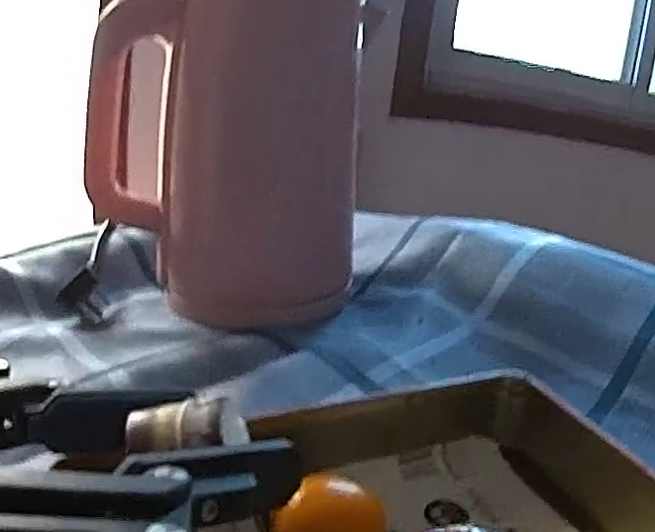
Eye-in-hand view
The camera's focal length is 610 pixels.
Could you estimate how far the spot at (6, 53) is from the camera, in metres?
0.982 metres

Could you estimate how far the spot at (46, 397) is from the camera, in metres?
0.158 metres

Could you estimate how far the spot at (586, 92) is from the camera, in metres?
1.296 metres

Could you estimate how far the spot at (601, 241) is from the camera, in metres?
1.366 metres

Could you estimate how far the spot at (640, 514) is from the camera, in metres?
0.188 metres

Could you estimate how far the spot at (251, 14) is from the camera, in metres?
0.348 metres

